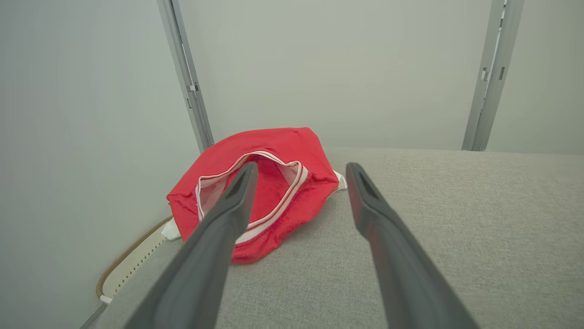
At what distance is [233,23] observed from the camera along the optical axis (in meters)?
0.748

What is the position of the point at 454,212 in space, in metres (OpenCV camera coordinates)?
(0.216, 0.072, 0.290)

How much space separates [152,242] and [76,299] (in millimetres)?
210

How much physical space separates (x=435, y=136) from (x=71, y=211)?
1.004m

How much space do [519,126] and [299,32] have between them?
740 mm

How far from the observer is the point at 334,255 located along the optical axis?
0.258 metres

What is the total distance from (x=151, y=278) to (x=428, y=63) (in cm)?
81.4

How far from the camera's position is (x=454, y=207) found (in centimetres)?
29.8

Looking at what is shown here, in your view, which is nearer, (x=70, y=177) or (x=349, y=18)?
(x=70, y=177)

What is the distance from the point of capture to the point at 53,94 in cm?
41.6

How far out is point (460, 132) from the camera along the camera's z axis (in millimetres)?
703

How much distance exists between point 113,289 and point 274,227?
1.769 feet

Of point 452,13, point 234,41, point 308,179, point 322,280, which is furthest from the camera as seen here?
point 234,41

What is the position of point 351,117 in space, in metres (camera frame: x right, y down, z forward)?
(0.210, -0.141, 0.776)

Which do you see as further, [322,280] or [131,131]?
[131,131]

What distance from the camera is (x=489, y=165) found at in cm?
39.1

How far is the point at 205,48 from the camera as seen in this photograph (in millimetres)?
809

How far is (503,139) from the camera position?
67.7 centimetres

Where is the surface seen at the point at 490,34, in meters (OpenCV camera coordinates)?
(0.543, -0.337, 0.579)

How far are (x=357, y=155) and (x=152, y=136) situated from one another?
58.3cm

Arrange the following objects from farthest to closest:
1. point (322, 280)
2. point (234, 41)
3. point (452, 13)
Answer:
1. point (234, 41)
2. point (452, 13)
3. point (322, 280)

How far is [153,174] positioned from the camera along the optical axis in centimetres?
66.4

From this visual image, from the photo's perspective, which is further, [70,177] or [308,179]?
[70,177]
